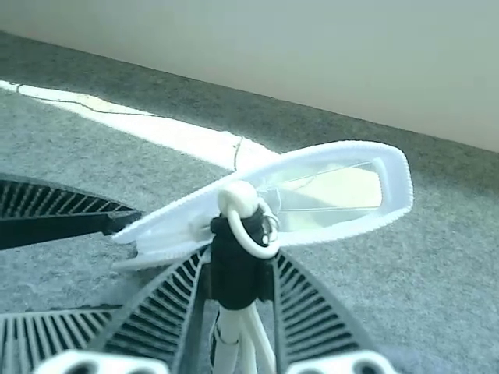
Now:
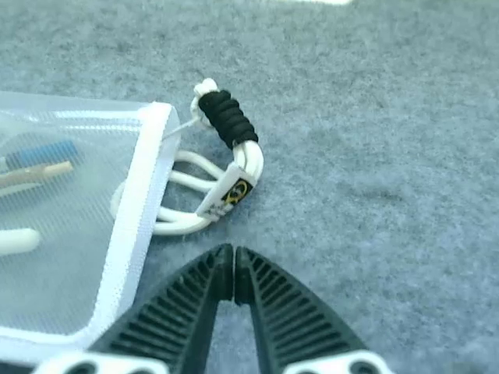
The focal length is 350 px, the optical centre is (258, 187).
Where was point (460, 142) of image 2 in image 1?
[462, 345]
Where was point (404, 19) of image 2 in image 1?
[433, 237]
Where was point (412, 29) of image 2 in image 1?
[438, 247]
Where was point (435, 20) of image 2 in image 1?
[457, 243]
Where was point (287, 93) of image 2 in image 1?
[340, 273]
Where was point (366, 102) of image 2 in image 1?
[397, 295]
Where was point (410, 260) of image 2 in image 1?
out of view
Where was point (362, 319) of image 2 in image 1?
out of view
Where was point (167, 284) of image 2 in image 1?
on the gripper
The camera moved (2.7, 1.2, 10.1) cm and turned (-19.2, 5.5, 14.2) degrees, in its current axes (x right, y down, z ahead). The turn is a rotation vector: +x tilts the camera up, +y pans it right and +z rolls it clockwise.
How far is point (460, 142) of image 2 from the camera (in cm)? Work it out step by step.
In image 1: (462, 345)
Lens distortion: small
With the camera's turn undone = (462, 345) rotated by (19.2, -5.5, -14.2) degrees = (423, 171)
Shift in x = 423 − 460 = -37 px
Pixels from centre = 423 − 258 = 165 px
Depth = (focal length × move right − pixels from centre × move ahead) ÷ shift = (350 × 2.7 − 165 × 10.1) ÷ (-37) = (945 − 1666.5) ÷ (-37) = -721.5 ÷ (-37) = 19.5 cm
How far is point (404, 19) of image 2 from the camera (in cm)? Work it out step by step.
In image 1: (433, 237)
Lens distortion: small
With the camera's turn undone = (433, 237) rotated by (19.2, -5.5, -14.2) degrees = (389, 80)
Shift in y = 80 − 19 = 61 px
Pixels from centre = 80 − 187 = -107 px
Depth = (focal length × move down − pixels from centre × move ahead) ÷ shift = (350 × 1.2 − (-107) × 10.1) ÷ 61 = (420 − (-1080.7)) ÷ 61 = 1500.7 ÷ 61 = 24.6 cm
